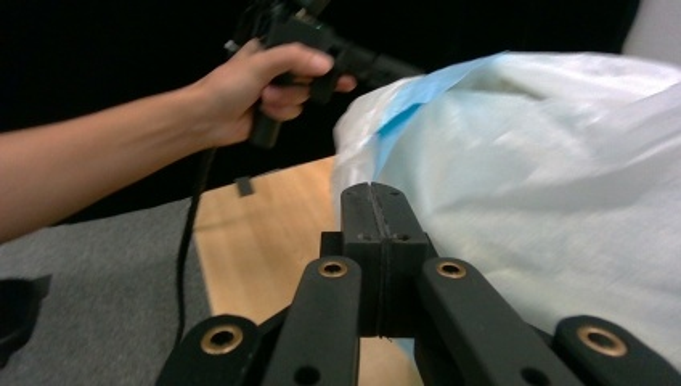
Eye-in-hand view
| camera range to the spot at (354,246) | 0.08 m |
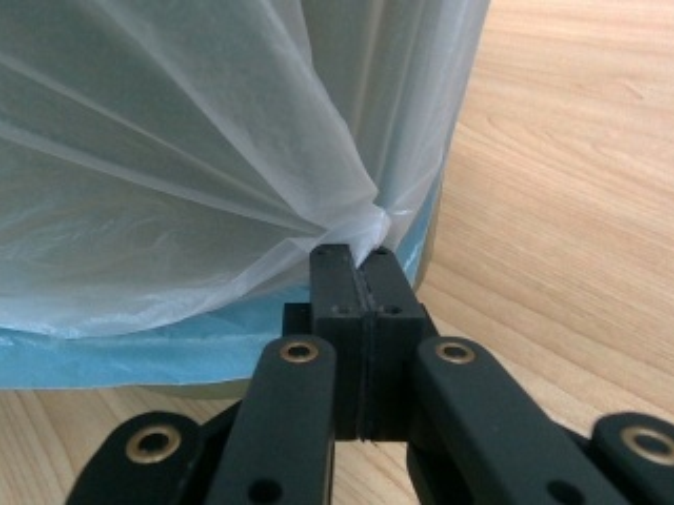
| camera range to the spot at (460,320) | 0.16 m |
